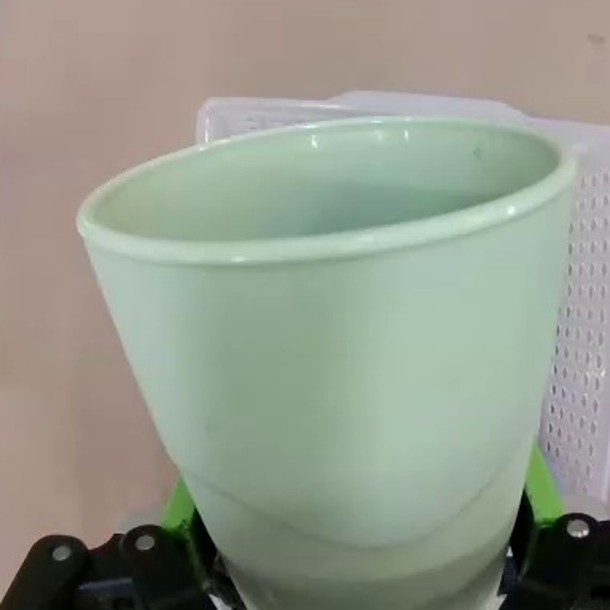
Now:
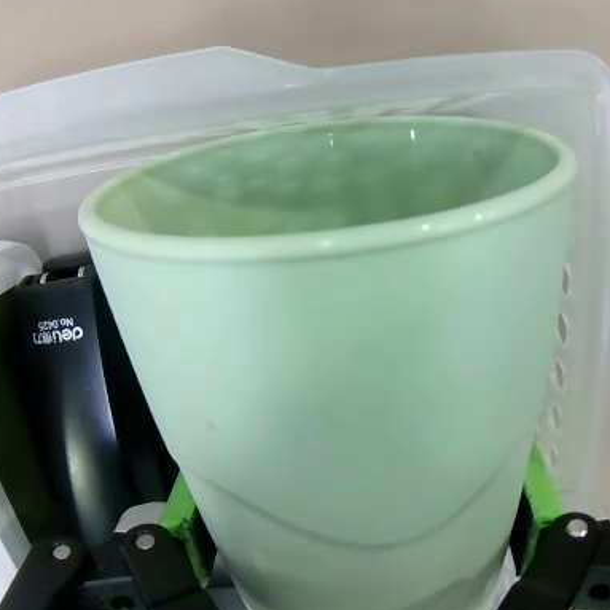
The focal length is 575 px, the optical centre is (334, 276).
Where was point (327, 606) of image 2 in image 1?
moved
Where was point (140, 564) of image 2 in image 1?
on the gripper
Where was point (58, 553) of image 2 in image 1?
on the gripper
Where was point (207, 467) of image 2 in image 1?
on the gripper
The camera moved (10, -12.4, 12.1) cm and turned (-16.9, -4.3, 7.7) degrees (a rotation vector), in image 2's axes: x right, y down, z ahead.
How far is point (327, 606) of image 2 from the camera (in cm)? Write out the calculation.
Same point in image 1: it moved, so can't triangulate
Estimated depth ≈ 9.3 cm
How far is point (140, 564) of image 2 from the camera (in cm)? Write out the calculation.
Same point in image 1: it moves with the camera, so can't triangulate
Estimated depth ≈ 9.0 cm
